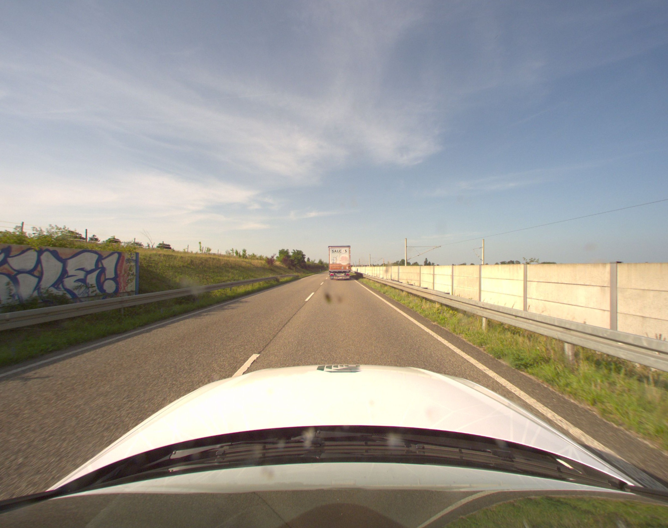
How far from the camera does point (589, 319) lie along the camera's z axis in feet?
39.1

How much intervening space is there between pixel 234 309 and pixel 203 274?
1309 cm

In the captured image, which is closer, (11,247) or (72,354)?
(72,354)

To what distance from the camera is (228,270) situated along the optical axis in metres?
27.7

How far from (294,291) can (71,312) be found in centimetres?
1236

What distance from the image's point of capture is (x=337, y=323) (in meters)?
7.21

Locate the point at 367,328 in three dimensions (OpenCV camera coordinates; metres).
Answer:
(0.82, 1.58, 6.52)

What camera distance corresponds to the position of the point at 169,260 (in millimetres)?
20907

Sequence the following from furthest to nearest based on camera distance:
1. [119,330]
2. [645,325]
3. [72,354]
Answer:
[645,325] → [119,330] → [72,354]

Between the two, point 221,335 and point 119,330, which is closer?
point 221,335

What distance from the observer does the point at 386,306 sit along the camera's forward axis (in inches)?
400

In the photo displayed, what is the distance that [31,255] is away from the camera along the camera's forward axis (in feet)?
24.3

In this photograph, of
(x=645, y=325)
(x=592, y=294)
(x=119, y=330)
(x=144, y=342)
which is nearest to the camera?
(x=144, y=342)

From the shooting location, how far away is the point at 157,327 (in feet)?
23.5

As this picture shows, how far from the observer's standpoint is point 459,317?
7.25m

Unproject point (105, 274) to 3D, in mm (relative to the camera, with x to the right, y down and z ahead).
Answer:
(-8441, 381, 9758)

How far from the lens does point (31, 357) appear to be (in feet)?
15.3

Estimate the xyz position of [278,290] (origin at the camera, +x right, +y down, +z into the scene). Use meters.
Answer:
(-4.04, 1.89, 19.20)

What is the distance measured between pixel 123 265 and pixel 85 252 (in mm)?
1587

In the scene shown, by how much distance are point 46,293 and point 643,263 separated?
20.2 metres

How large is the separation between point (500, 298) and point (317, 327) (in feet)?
55.1

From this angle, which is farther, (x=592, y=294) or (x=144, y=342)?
(x=592, y=294)

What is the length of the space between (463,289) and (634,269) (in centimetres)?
1381
